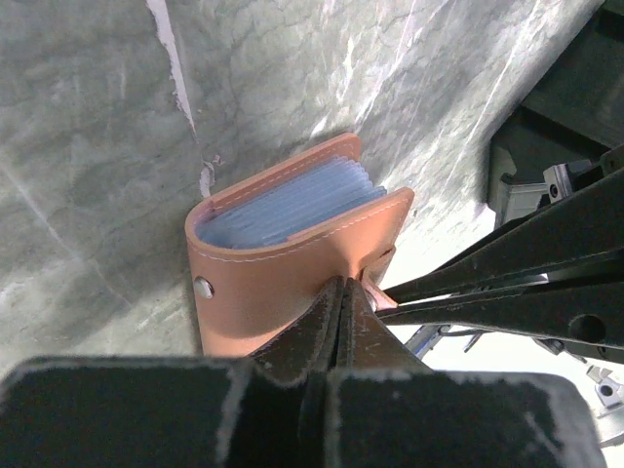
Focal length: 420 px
To get to the black shallow plastic card holder at 623,77, must the leather at 267,280 move right or left in the picture?
right

Is the leather at 267,280 down or up from the black shallow plastic card holder at 623,77 as it appears in the image?
down

Seen from the camera, does the leather at 267,280 appear farther or closer than the black shallow plastic card holder at 623,77?
closer

